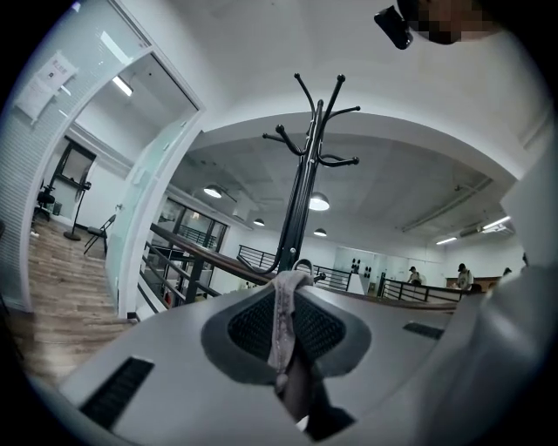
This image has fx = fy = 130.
Q: Pick the farther one: the surface at (289, 163) or the surface at (200, 260). Answer in a sentence.
A: The surface at (289, 163) sits farther back.
Q: Pick the farther one: the surface at (266, 248) or the surface at (179, 252). Answer in a sentence.
A: The surface at (266, 248) sits farther back.
Q: Pick the farther one: the surface at (217, 274) or the surface at (186, 247). Answer in a sentence.
A: The surface at (217, 274) sits farther back.
Q: Looking at this photo, what's the depth of the surface at (208, 142)? Tell me briefly.
A: Roughly 1.36 m.
Q: Can you measure the surface at (266, 248) to the surface at (289, 163)? Answer in a sentence.
A: I get 4.23 m.
Q: Next, the distance between the surface at (179, 252) and the surface at (217, 274). Tell me briefly.
A: Somewhere around 2.31 m.
